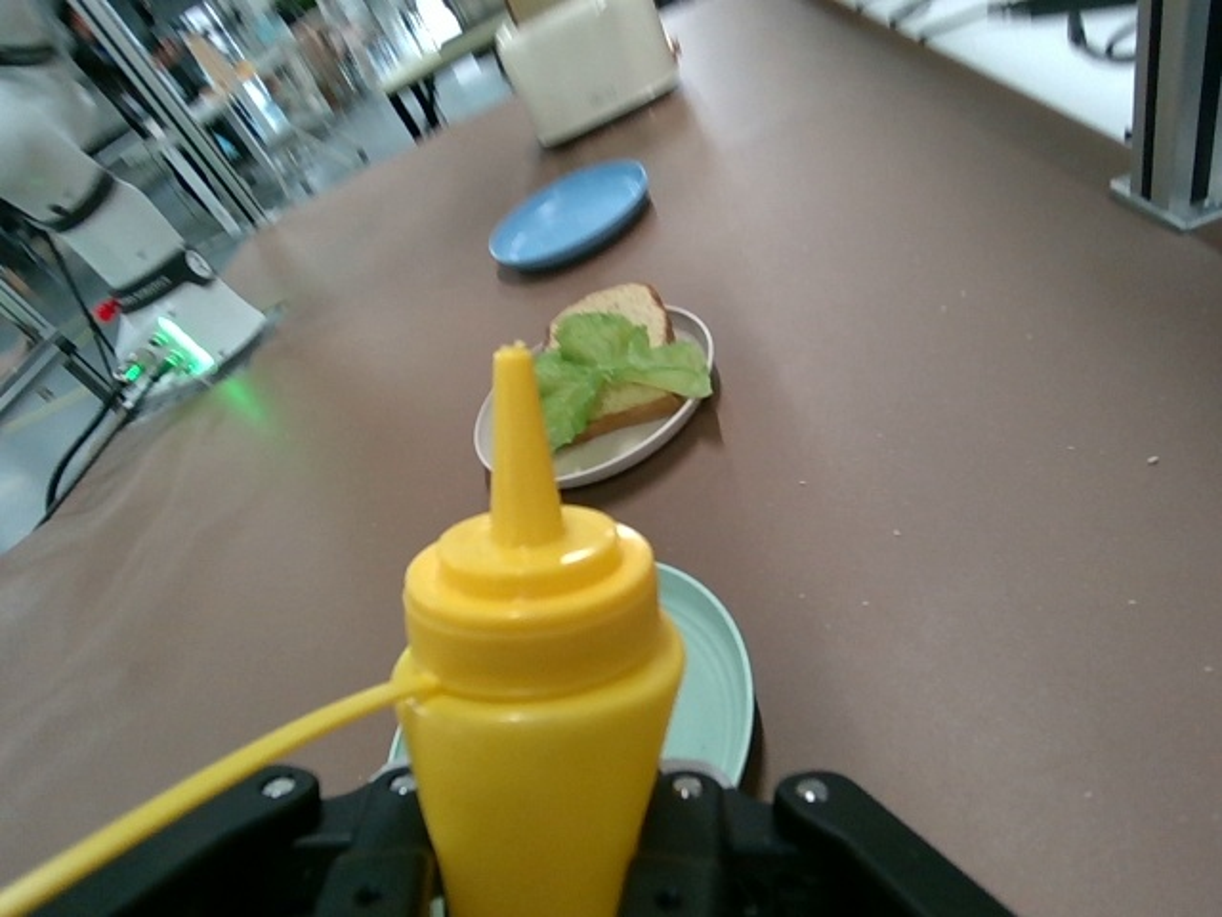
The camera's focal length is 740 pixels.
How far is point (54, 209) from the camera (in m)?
0.876
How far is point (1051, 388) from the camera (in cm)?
41.3
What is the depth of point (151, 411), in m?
1.020
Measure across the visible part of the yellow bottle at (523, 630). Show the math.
True size ≈ 3.8 cm
Edges: (407, 630), (676, 630)
Apparent size = 676 - 407 = 269 px
